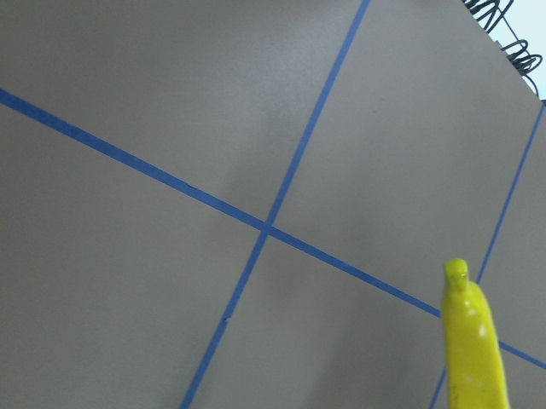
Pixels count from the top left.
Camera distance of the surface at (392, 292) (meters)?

0.530

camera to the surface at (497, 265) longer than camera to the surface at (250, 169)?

yes

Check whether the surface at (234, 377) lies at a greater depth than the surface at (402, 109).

no

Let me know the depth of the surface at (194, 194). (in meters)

0.381

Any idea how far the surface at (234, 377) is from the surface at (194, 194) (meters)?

0.201

